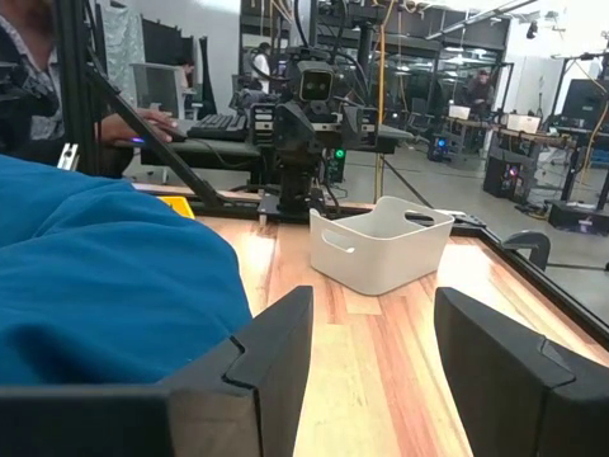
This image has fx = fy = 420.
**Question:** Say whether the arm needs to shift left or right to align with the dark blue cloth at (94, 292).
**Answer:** Confirmed: left.

